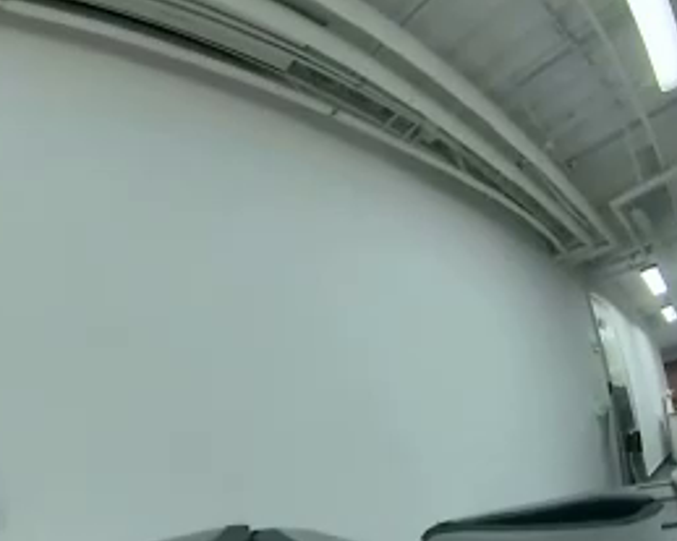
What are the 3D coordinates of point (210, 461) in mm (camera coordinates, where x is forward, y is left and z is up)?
(839, 298, -459)

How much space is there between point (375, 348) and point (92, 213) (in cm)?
100.8

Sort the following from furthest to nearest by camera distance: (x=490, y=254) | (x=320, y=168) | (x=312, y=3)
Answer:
(x=490, y=254), (x=320, y=168), (x=312, y=3)

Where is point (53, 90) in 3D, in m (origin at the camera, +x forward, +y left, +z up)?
(0.988, 0.830, 0.598)

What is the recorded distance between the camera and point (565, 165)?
2.89 m

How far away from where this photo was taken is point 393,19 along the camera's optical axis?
1805 millimetres

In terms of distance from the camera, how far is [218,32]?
4.606 ft

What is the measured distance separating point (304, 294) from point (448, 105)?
1300 mm

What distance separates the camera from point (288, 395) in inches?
42.23

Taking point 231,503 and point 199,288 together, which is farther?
point 199,288

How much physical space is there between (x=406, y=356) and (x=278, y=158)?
0.89 meters

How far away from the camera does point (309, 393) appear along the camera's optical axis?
1.13m

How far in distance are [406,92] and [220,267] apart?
114.7cm

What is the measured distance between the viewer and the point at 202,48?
1437 mm

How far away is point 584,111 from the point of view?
2.39m

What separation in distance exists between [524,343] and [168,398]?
2.09 meters

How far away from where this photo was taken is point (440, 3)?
174.4 centimetres

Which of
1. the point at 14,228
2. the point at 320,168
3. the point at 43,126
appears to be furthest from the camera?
the point at 320,168

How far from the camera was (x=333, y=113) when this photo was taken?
170.6 centimetres

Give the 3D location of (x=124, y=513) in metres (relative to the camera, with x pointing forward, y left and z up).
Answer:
(0.654, 0.444, -0.518)

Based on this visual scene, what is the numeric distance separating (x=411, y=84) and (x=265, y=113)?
2.055 ft

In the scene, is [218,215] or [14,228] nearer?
[14,228]

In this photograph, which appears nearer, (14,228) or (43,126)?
(14,228)
